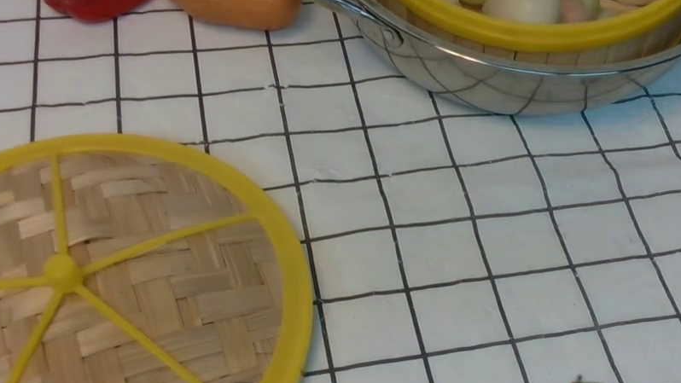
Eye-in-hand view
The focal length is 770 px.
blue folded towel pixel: Not in the image.
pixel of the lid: (63,323)
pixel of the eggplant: No eggplant in this image.
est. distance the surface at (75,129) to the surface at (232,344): 7.1 inches.
